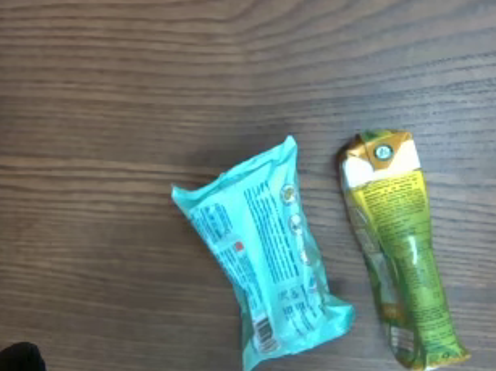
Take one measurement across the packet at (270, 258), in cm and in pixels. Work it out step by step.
Physical span ≈ 11.9 cm
Edge pixels: (232, 167), (308, 349)
Span in pixels = √((308 - 232)² + (349 - 167)²) = 197 px
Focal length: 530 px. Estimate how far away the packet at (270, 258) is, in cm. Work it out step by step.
Depth = focal length · physical span / span in pixels = 530 · 11.9 / 197 = 32.0 cm
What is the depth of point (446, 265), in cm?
34.4
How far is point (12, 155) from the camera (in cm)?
34.8
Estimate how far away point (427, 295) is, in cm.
28.2
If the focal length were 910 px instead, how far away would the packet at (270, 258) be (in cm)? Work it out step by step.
Depth = focal length · physical span / span in pixels = 910 · 11.9 / 197 = 55.0 cm
